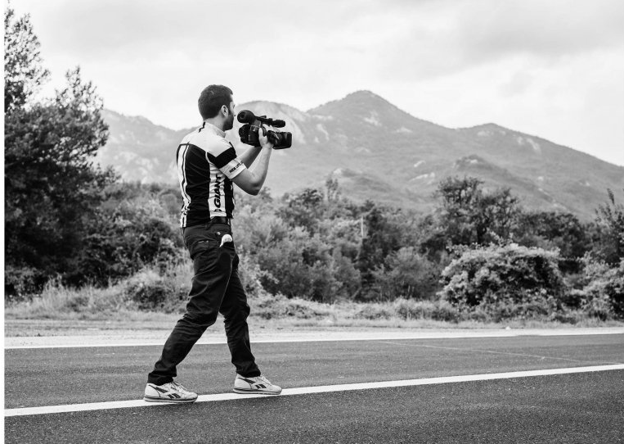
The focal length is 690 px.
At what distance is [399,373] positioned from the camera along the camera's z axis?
622 cm

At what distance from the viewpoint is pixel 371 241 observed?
5888 centimetres

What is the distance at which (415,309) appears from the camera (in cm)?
1966

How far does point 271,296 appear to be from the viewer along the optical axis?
731 inches

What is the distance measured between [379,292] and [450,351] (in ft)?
141

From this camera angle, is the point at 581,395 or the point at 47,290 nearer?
the point at 581,395

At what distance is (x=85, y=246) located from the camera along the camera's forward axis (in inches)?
1009

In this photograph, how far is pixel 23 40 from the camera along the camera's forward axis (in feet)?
87.8

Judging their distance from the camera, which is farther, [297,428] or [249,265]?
[249,265]

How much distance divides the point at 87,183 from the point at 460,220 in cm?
3759

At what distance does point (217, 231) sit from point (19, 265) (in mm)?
21183

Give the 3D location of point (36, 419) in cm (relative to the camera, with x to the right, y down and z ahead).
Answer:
(-154, 111, 385)

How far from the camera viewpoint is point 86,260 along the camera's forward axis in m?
25.6

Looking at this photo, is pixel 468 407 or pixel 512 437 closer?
pixel 512 437

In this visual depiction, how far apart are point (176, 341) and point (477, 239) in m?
54.7

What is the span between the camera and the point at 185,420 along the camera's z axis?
13.0 ft

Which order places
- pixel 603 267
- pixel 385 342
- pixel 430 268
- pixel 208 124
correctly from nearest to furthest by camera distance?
pixel 208 124
pixel 385 342
pixel 603 267
pixel 430 268

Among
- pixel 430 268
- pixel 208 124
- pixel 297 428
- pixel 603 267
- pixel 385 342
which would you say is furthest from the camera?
pixel 430 268

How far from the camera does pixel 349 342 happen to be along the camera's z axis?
9763mm

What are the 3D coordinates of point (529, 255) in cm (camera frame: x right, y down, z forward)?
(654, 102, 2062)

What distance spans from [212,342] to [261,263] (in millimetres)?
27639

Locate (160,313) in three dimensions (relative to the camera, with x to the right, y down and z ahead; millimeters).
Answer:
(-3453, 2081, 15692)

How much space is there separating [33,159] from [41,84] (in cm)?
372
